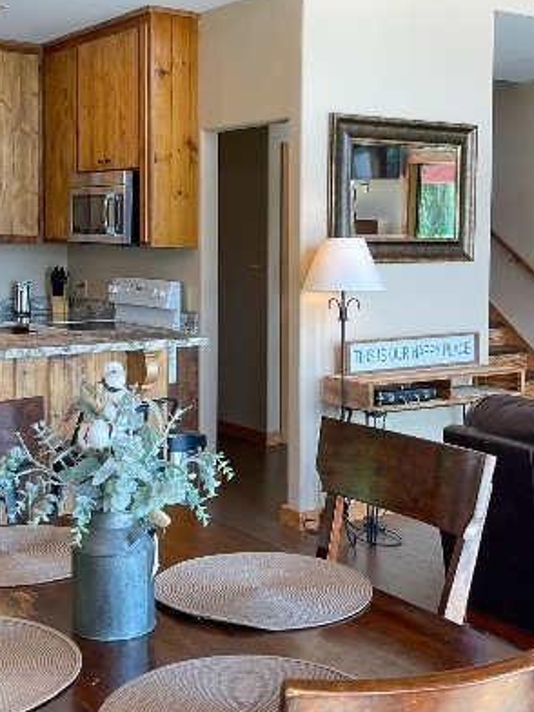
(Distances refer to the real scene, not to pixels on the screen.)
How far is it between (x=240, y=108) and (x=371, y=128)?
738 mm

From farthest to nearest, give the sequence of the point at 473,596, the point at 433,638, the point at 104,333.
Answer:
the point at 104,333 > the point at 473,596 > the point at 433,638

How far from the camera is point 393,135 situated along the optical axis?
5.19m

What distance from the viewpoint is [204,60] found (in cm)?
564

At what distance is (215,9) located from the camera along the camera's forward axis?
5.49 meters

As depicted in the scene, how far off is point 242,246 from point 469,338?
224 cm

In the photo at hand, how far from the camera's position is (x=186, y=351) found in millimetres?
5708

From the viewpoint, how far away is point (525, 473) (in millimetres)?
3180

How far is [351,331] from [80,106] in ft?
7.60

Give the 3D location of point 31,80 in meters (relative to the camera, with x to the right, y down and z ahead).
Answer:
(-1.54, -1.80, 6.53)

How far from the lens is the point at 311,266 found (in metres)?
4.88

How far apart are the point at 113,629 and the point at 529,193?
22.5ft

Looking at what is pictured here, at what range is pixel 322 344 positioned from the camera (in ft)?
16.8

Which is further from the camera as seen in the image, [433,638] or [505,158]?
[505,158]

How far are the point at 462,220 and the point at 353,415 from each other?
130 cm

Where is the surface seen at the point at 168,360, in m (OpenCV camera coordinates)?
(-0.44, 0.02, 4.50)

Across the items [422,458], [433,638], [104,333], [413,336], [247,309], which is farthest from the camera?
[247,309]

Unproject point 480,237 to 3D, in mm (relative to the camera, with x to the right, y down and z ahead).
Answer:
(1195, -670, 5704)

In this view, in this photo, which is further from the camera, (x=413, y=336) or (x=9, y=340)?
(x=413, y=336)

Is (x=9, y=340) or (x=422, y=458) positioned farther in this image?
(x=9, y=340)

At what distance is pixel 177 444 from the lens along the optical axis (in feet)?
11.9

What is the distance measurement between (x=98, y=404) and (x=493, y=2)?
15.2ft

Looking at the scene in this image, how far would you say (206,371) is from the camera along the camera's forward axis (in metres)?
5.86
